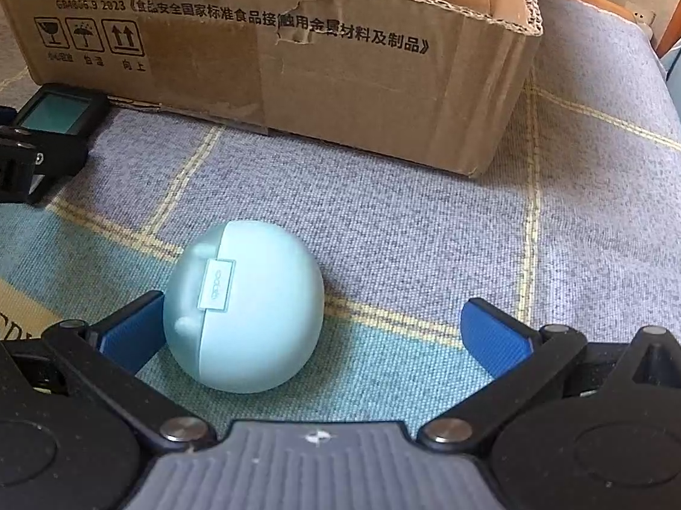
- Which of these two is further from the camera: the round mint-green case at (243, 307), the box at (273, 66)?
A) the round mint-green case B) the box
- B
